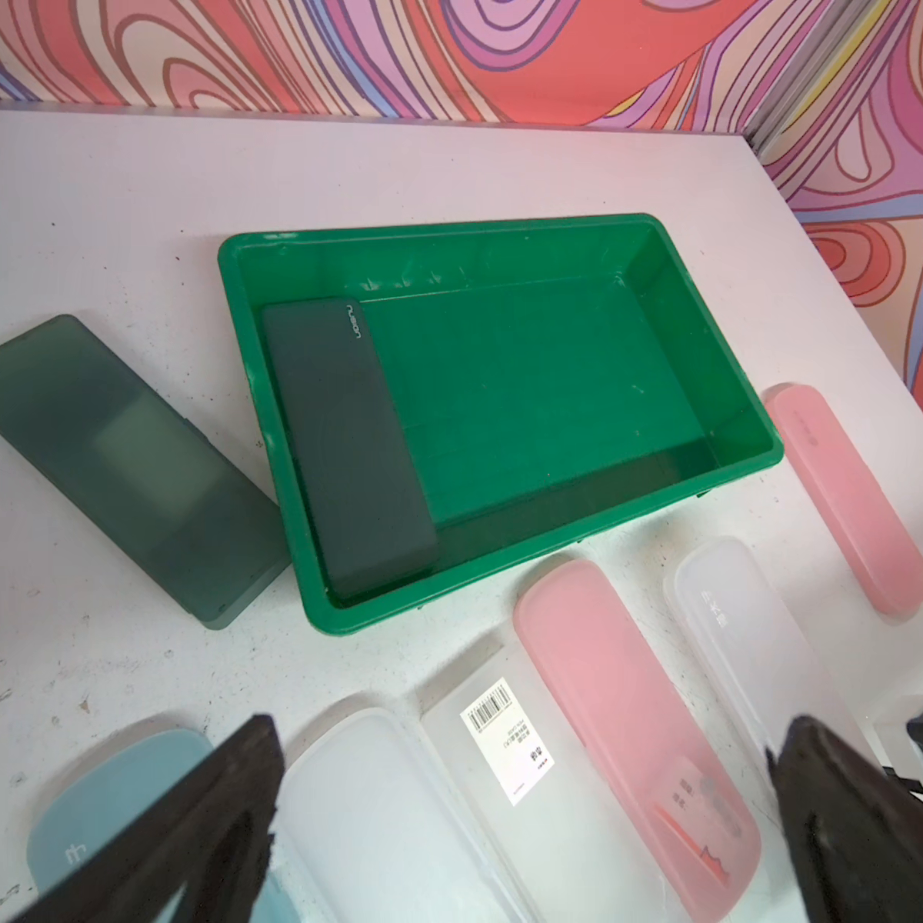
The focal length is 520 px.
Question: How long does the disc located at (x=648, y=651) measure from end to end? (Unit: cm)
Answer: not in this picture

